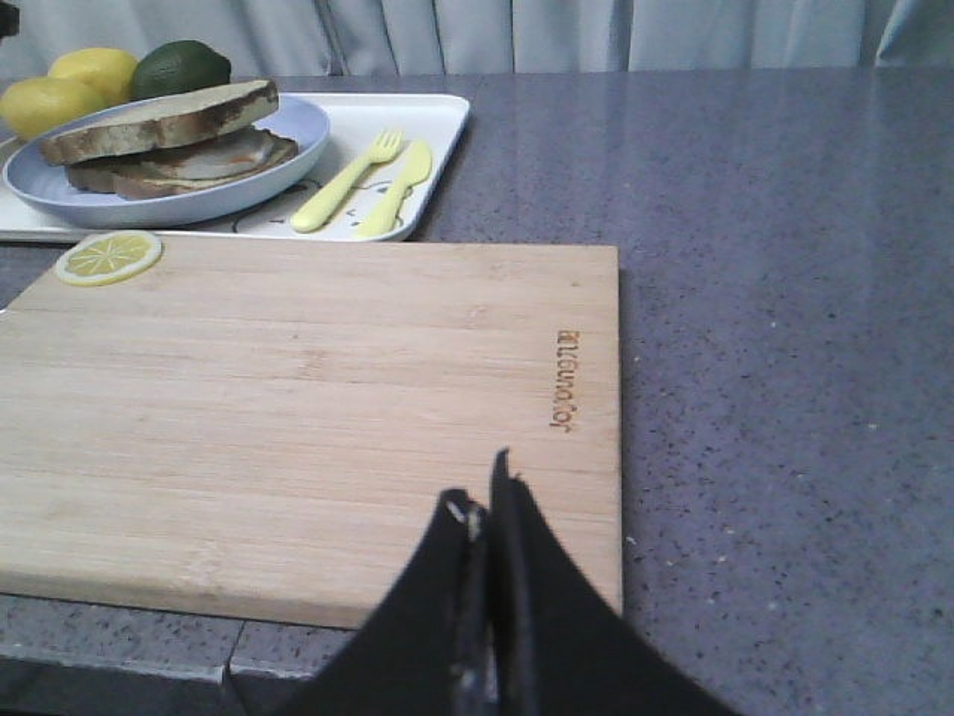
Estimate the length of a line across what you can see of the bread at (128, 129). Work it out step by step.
Actual span ~ 16.6 cm
Endpoints: (39, 148), (277, 100)
Apparent span = sqrt((277 - 39)**2 + (148 - 100)**2) = 243 px
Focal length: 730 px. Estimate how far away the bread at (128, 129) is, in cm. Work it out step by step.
Depth = focal length * actual span / apparent span = 730 * 16.6 / 243 = 49.9 cm
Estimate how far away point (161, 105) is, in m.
0.52
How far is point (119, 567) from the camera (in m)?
0.26
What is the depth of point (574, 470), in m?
0.28
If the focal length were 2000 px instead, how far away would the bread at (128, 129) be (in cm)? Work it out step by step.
Depth = focal length * actual span / apparent span = 2000 * 16.6 / 243 = 136.6 cm
